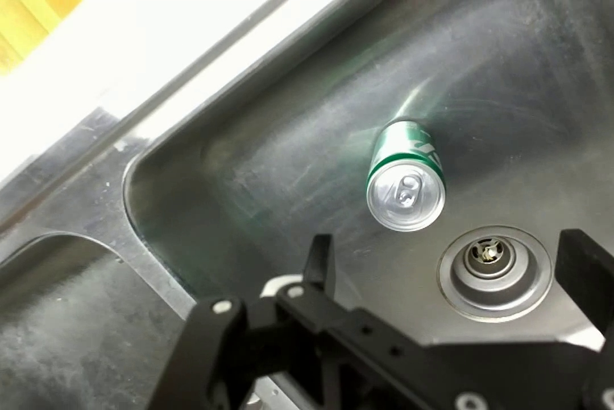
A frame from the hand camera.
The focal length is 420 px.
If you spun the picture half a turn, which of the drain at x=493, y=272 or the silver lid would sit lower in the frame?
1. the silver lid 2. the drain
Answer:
1
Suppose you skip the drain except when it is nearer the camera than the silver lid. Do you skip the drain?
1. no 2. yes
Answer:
2
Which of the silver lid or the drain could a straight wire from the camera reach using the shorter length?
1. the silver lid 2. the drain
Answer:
1
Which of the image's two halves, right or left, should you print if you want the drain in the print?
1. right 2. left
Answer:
1
